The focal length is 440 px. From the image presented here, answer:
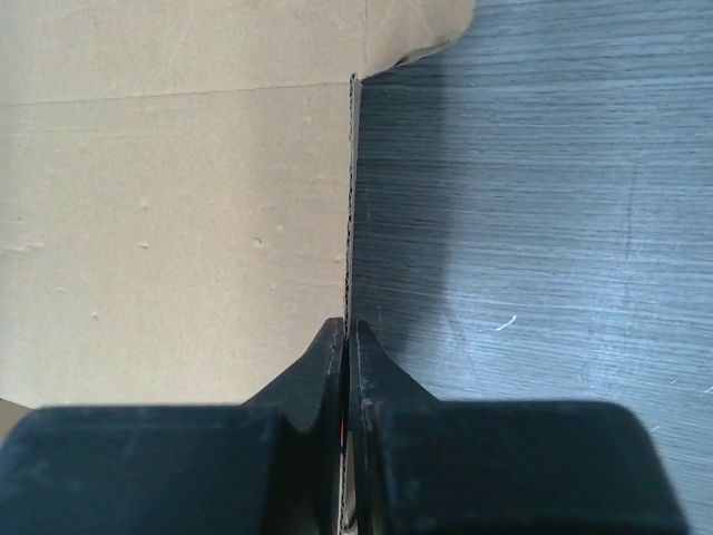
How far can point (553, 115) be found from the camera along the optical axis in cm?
18.3

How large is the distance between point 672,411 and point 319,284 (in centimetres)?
17.6

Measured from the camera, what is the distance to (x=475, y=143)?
19.7 cm

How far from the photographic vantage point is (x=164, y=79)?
235 mm

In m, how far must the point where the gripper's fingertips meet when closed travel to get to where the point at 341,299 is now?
0.070

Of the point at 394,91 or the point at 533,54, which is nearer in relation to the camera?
the point at 533,54

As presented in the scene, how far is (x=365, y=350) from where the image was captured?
0.110 metres

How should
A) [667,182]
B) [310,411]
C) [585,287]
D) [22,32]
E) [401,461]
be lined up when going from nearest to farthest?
[401,461], [310,411], [667,182], [585,287], [22,32]

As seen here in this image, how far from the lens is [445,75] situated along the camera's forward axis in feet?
0.635

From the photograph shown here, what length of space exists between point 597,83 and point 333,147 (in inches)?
4.47

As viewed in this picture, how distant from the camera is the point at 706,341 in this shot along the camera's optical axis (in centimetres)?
18.7

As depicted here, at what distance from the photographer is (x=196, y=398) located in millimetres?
276

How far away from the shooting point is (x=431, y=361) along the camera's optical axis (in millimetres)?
235

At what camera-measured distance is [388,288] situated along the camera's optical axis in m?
0.232

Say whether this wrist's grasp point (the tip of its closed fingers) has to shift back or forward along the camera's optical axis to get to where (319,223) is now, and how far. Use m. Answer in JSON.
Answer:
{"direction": "forward", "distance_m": 0.067}

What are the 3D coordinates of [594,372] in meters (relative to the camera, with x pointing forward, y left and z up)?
(0.207, -0.116, -0.048)

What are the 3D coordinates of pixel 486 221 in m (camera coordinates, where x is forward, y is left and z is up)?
(0.205, -0.064, 0.024)

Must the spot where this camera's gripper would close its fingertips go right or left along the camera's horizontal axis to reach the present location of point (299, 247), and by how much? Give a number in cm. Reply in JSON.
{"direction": "left", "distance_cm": 2.4}

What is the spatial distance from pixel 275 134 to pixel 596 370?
19.1 centimetres

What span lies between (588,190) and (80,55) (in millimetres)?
282

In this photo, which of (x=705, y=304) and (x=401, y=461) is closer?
(x=401, y=461)

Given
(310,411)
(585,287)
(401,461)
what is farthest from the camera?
(585,287)

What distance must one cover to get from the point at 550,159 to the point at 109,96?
0.241 m

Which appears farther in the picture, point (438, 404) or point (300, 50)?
point (300, 50)

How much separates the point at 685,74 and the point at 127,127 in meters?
0.270

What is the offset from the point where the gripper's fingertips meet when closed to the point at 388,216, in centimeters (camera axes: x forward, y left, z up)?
(7.2, -2.1, 4.6)

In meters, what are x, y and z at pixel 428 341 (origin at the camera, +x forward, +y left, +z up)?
(0.232, -0.041, -0.037)
